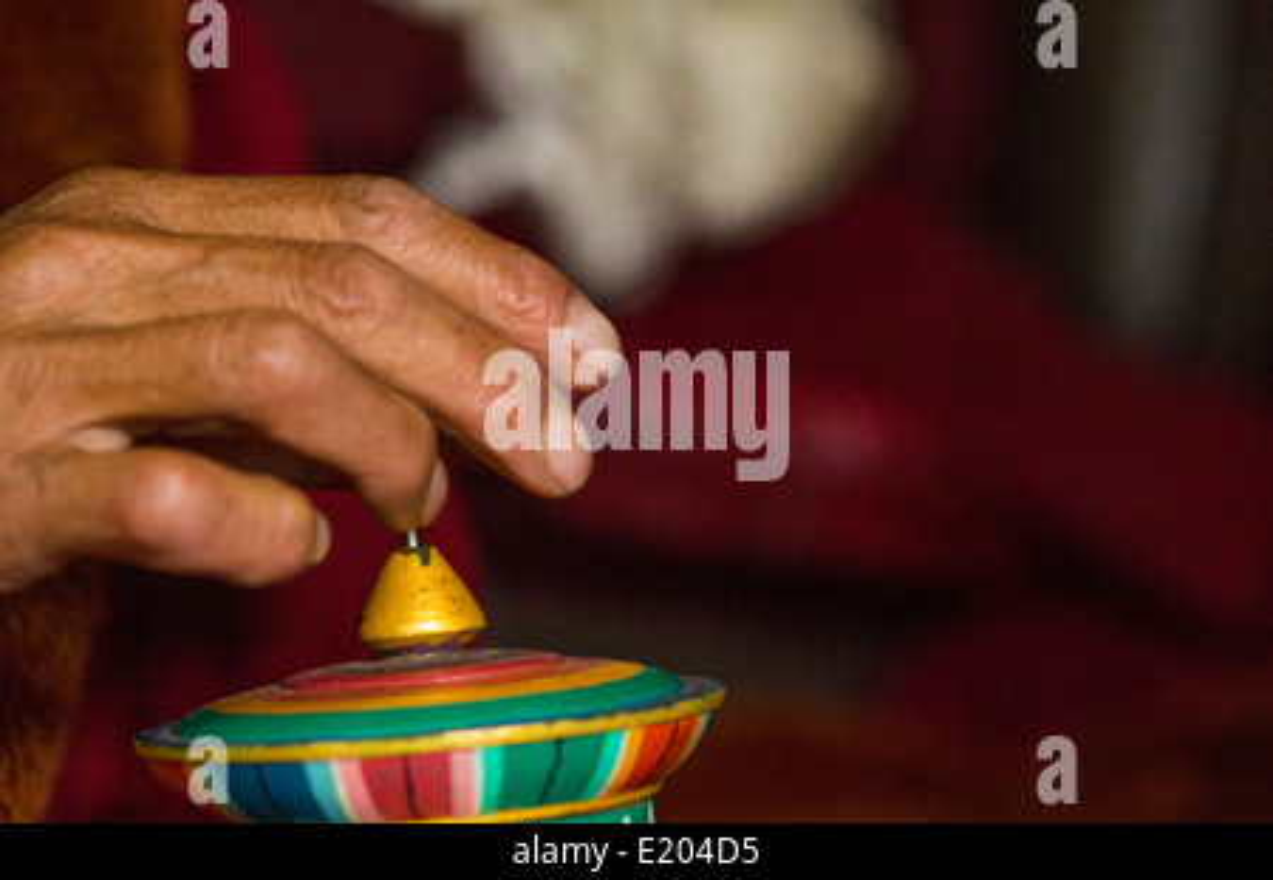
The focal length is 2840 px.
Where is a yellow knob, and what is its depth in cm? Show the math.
Location: (420, 604)
Edge pixels: (363, 606), (476, 601)
Size in the image = sqrt((476 - 363)^2 + (606 - 601)^2) = 113 px
Actual size ≈ 1.9 cm
Depth = focal length * actual size / size in the image = 2840 * 1.9 / 113 = 47.8 cm
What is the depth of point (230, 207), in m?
0.509
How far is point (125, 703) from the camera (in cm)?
70.4
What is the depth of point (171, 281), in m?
0.477
